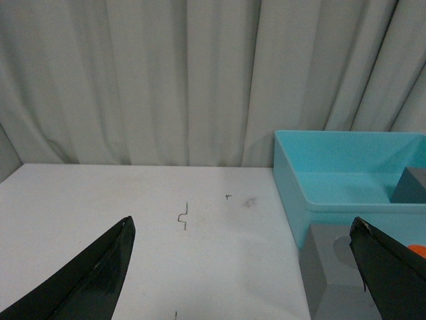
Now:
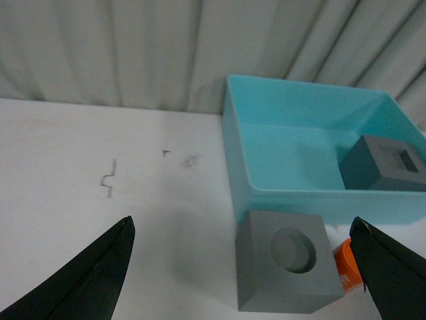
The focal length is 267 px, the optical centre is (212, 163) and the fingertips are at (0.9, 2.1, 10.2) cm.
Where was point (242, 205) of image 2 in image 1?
[302, 225]
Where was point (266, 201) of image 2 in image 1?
[324, 217]
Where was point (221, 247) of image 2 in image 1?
[286, 269]
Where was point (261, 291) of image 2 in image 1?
[331, 290]
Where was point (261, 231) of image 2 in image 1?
[323, 239]
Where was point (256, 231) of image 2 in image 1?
[318, 239]
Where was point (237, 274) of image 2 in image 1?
[305, 290]
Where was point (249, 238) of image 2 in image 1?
[313, 246]
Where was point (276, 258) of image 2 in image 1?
[340, 259]
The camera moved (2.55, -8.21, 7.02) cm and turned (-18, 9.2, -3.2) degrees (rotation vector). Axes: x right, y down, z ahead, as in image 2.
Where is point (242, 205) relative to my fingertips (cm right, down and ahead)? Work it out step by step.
Match in image 1: (302, 225)
Lens distortion: small
Without the rotation = (302, 225) rotated by (18, -9.2, 3.2) degrees = (253, 143)
Shift in y = 143 - 205 = -62 px
Pixels from centre = 143 - 163 = -20 px
Depth = (focal length * move down - pixels from centre * move ahead) / shift = (267 * (-8.21) - (-20) * 7.02) / (-62) = (-2192.07 - (-140.4)) / (-62) = -2051.67 / (-62) = 33.1 cm
Right of the camera = (x - centre x) * depth / focal length = (242 - 212) * 33.1 / 267 = 3.7 cm
Down from the camera = (y - centre y) * depth / focal length = (205 - 163) * 33.1 / 267 = 5.2 cm
Offset = (right, down, depth) - fingertips = (3.7, 5.2, 33.1) - (0.9, 2.1, 10.2) = (2.8, 3.1, 22.9) cm
If I closed now, would that point be between the fingertips? no
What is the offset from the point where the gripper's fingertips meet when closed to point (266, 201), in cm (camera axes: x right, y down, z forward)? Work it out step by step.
Match in image 1: (324, 217)
Lens distortion: small
Without the rotation = (324, 217) rotated by (18, -9.2, 3.2) degrees = (274, 136)
Shift in y = 136 - 201 = -65 px
Pixels from centre = 136 - 163 = -27 px
Depth = (focal length * move down - pixels from centre * move ahead) / shift = (267 * (-8.21) - (-27) * 7.02) / (-65) = (-2192.07 - (-189.54)) / (-65) = -2002.53 / (-65) = 30.8 cm
Right of the camera = (x - centre x) * depth / focal length = (266 - 212) * 30.8 / 267 = 6.2 cm
Down from the camera = (y - centre y) * depth / focal length = (201 - 163) * 30.8 / 267 = 4.4 cm
Offset = (right, down, depth) - fingertips = (6.2, 4.4, 30.8) - (0.9, 2.1, 10.2) = (5.3, 2.3, 20.6) cm
If I closed now, would that point be between the fingertips? no
